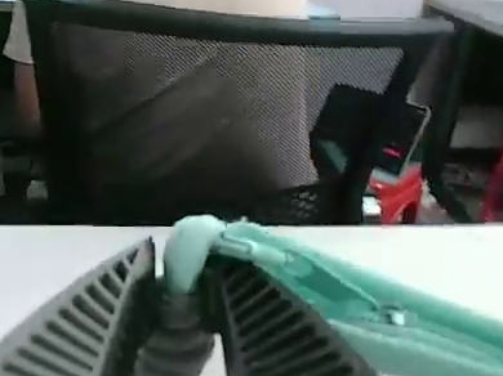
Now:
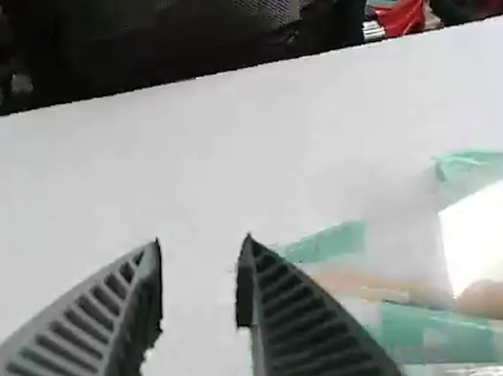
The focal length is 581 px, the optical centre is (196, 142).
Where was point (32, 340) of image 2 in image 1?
on the gripper
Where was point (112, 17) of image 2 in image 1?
[139, 154]
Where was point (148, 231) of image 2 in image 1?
out of view
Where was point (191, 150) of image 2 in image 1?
hidden
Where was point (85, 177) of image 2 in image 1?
hidden
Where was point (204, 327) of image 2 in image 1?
out of view
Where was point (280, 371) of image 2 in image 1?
on the gripper
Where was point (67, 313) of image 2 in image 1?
on the gripper
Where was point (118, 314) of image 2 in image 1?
on the gripper
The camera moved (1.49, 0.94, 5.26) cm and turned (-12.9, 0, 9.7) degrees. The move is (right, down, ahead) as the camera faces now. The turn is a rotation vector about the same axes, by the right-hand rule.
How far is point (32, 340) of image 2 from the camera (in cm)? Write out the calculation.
Same point in image 1: it moves with the camera, so can't triangulate
Depth by eye ≈ 9.4 cm
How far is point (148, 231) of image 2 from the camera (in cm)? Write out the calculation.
Same point in image 1: out of view, so can't triangulate
Depth by eye ≈ 34.5 cm
